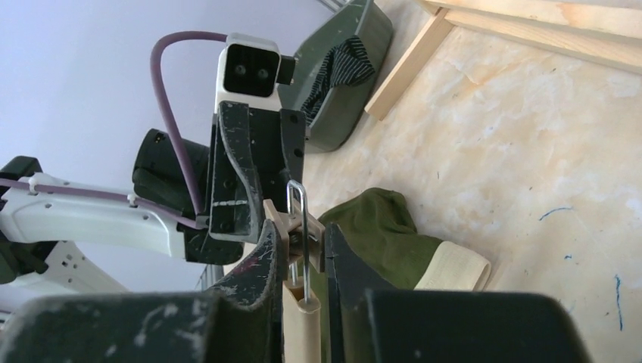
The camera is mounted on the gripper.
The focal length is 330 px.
Q: Range to the spot at 148,46 in cm? Answer in JSON.
A: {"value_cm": 72.6}
Q: Is the camera closer to the spot at 297,99 than to the spot at 587,159? Answer in JSON.
A: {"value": false}
Q: Tell me the distance from the viewpoint to the spot at 63,66. I need it in cm. Answer in JSON.
A: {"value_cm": 68.6}
Q: What depth does the camera see the spot at 550,116 at in cm? Answer in JSON.
A: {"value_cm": 21.7}
Q: I'm trying to tell which is farther from the camera, the spot at 68,37 or the spot at 452,214. Answer in JSON.
A: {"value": "spot at 68,37"}
Q: how far the spot at 63,66 from the spot at 550,116
I need it in cm. Answer in JSON.
A: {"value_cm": 86.7}
Q: Tell me the distance between the spot at 68,37 and the spot at 587,159. I need it in cm. Answer in JSON.
A: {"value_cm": 89.0}
